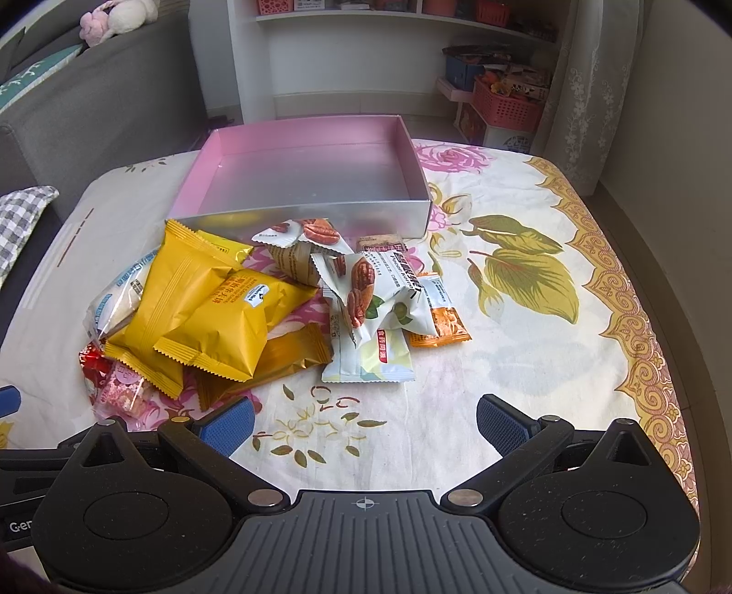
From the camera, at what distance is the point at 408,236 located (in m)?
0.322

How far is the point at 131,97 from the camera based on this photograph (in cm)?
54.0

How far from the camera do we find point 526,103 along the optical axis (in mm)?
746

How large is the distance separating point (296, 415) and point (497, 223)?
0.280 meters

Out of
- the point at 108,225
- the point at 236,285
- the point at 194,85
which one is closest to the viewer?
the point at 236,285

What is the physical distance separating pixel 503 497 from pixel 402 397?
18.0 cm

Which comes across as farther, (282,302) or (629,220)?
(629,220)

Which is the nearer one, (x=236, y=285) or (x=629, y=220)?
(x=236, y=285)

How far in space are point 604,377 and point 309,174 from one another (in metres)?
0.383

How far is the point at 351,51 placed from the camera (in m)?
0.945

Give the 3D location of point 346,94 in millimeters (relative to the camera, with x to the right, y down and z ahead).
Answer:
(-77, -837, 1089)

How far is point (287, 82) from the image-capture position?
103.0 centimetres

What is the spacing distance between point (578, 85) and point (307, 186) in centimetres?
73.4

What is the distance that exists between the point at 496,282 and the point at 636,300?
191 mm

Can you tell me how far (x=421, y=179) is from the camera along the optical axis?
31.2 cm

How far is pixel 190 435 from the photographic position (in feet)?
0.255

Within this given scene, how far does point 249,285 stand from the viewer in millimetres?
231

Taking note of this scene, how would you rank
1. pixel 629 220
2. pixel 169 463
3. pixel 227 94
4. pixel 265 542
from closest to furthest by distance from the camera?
1. pixel 265 542
2. pixel 169 463
3. pixel 629 220
4. pixel 227 94

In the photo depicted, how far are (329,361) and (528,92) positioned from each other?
937 mm

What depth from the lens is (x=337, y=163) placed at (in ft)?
1.293

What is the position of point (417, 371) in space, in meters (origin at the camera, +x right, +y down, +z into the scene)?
(0.037, 0.041, 0.248)

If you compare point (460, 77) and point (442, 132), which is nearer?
point (460, 77)

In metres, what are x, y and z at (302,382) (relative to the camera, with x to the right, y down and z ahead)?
(-0.046, 0.048, 0.240)
